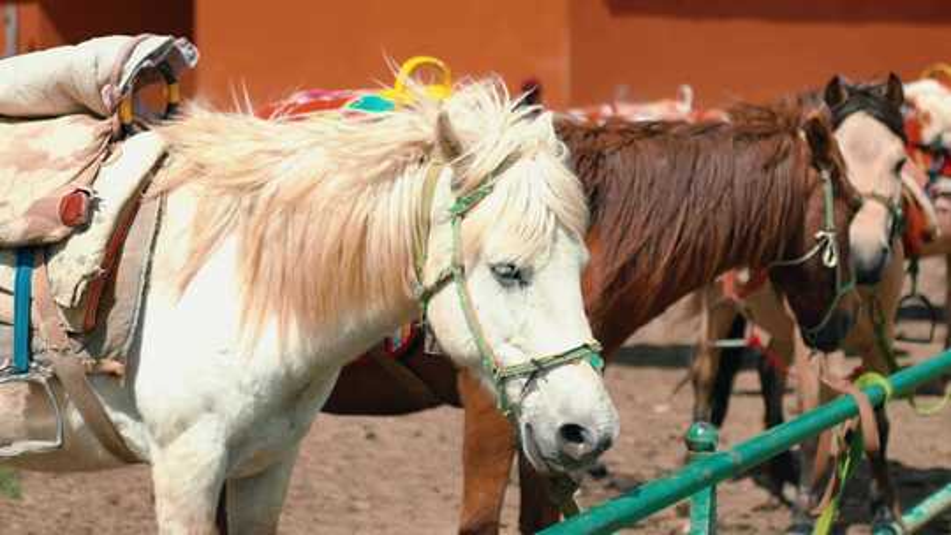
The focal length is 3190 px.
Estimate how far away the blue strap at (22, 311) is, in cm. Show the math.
Endpoints: (24, 247), (21, 373)
Real span ≈ 23.9 cm
Span in the image = √((24 − 21)² + (373 − 247)²) = 126 px
Distance = focal length × real span ÷ span in the image = 3190 × 23.9 ÷ 126 = 605.1 cm
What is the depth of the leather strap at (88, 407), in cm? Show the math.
Endpoints: (59, 351), (126, 463)
Real span ≈ 24.6 cm
Span in the image = √((126 − 59)² + (463 − 351)²) = 131 px
Distance = focal length × real span ÷ span in the image = 3190 × 24.6 ÷ 131 = 599.0 cm
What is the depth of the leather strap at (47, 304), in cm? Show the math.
Endpoints: (37, 251), (64, 352)
Real span ≈ 19.8 cm
Span in the image = √((64 − 37)² + (352 − 251)²) = 105 px
Distance = focal length × real span ÷ span in the image = 3190 × 19.8 ÷ 105 = 601.5 cm
